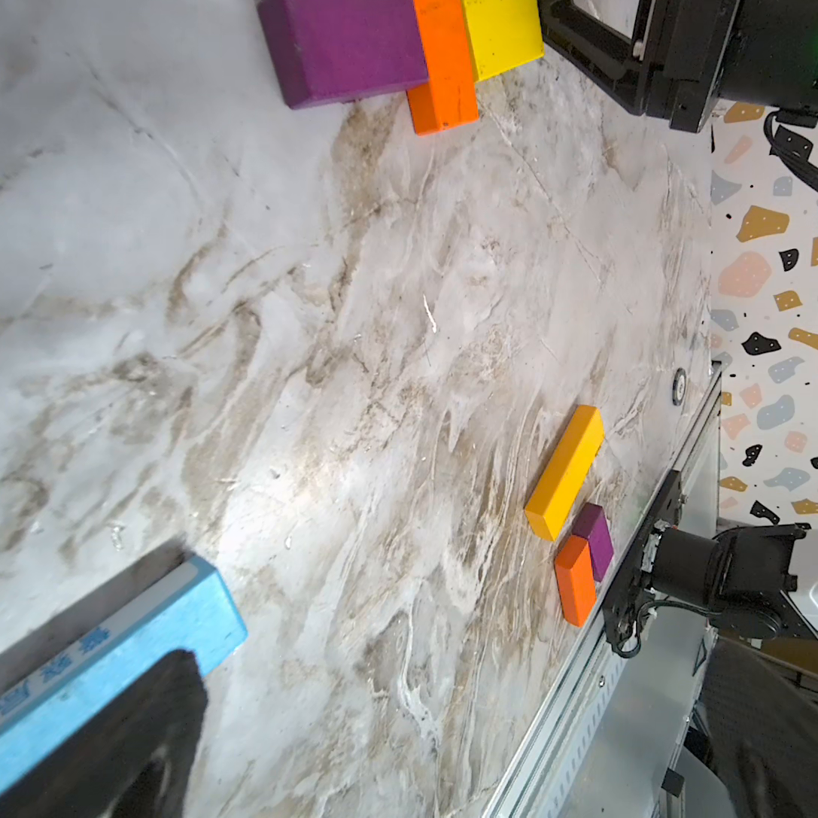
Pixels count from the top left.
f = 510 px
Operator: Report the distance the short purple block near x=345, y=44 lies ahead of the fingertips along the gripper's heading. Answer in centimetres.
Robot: 13.4 cm
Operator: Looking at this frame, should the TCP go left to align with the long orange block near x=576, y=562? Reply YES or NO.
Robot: NO
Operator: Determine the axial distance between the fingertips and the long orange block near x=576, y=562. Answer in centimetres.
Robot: 20.9 cm
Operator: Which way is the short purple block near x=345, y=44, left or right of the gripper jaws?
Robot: Left
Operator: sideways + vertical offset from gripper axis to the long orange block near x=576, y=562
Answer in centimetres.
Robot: 8.9 cm to the right, 18.5 cm down
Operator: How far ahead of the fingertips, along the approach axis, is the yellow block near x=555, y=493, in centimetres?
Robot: 19.9 cm
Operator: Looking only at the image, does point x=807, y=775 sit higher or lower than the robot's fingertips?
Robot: Lower
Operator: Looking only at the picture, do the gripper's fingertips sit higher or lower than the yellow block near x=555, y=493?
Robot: Lower
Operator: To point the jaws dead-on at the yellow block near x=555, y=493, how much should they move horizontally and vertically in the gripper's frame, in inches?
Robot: 2.6 in to the right, 4.7 in down
